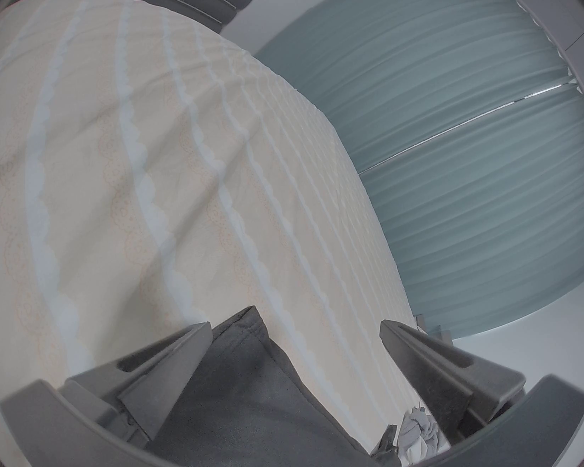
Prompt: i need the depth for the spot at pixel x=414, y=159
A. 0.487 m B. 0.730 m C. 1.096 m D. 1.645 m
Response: C

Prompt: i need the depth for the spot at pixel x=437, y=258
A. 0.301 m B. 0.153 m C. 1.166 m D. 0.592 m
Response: C

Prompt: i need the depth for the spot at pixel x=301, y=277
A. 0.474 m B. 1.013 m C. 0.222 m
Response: C

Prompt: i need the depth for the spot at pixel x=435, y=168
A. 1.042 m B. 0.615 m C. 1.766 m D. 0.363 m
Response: A

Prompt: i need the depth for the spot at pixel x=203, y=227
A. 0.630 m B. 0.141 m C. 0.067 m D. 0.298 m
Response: B

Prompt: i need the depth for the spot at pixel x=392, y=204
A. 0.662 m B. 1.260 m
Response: B

